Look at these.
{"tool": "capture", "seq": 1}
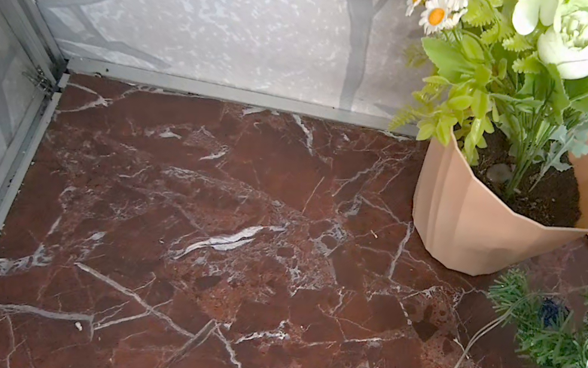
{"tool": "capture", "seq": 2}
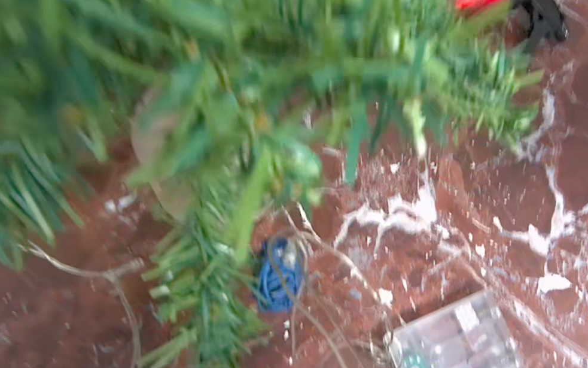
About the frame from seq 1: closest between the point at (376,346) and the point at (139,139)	the point at (376,346)
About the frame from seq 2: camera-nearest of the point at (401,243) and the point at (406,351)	the point at (406,351)
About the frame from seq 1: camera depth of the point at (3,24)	55.1 centimeters
